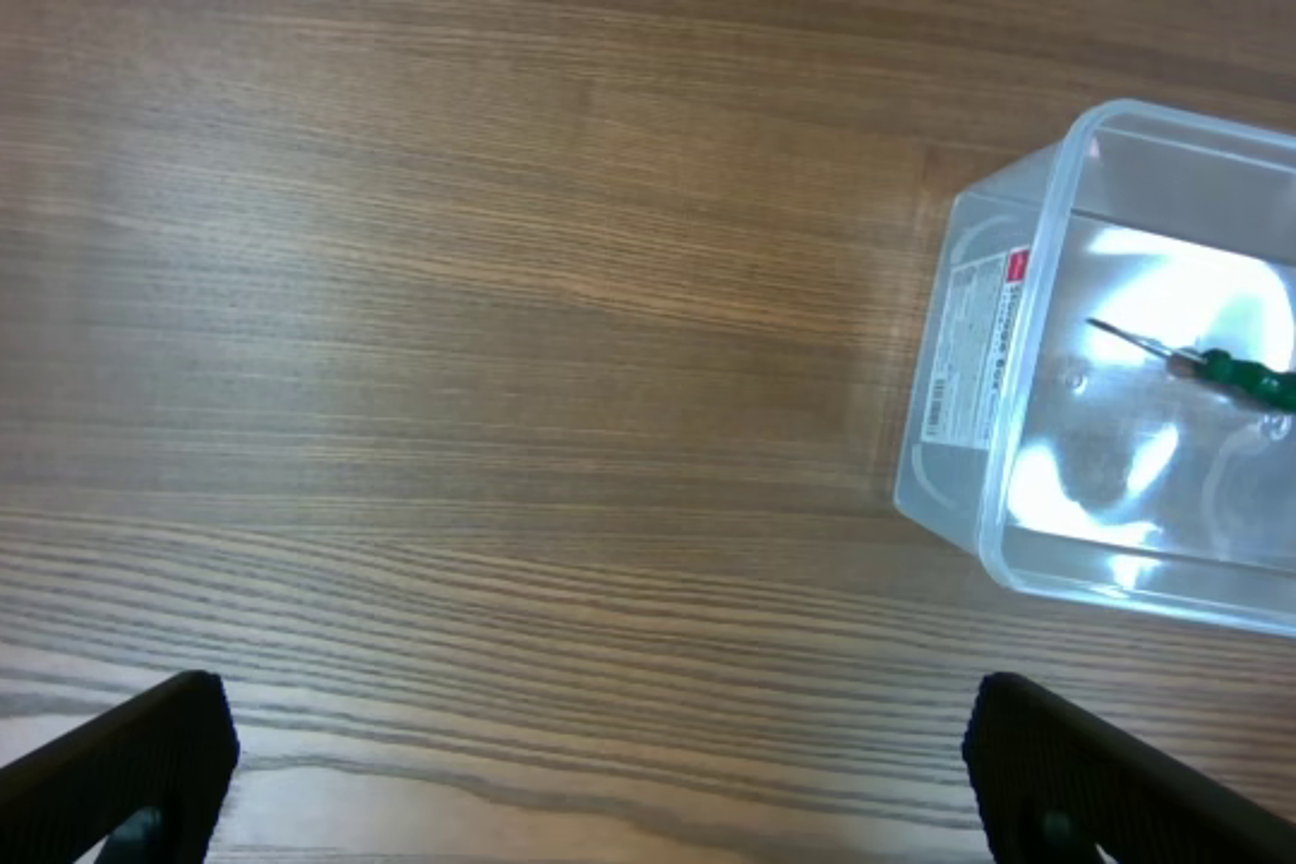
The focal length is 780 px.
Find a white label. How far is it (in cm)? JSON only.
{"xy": [985, 279], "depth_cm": 33.1}
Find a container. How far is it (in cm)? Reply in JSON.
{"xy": [1136, 493], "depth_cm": 40.2}
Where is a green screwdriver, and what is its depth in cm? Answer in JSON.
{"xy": [1290, 392], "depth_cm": 39.5}
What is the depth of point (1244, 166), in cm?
29.9
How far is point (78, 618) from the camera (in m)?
0.35
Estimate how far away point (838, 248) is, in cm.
37.1
